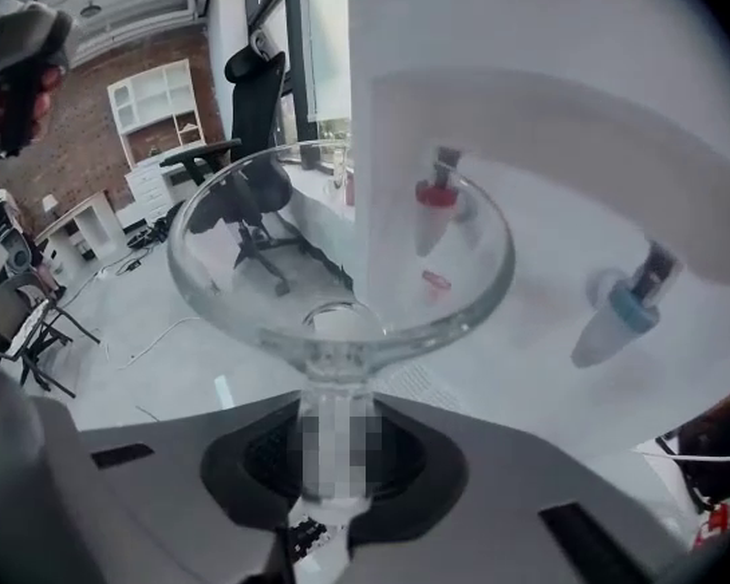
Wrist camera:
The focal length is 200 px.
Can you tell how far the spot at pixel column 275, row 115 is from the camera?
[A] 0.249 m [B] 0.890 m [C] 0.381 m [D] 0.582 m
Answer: [D]
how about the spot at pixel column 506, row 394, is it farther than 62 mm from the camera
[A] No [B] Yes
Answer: [B]
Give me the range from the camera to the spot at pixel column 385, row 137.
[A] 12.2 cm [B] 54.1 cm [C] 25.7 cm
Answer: [A]
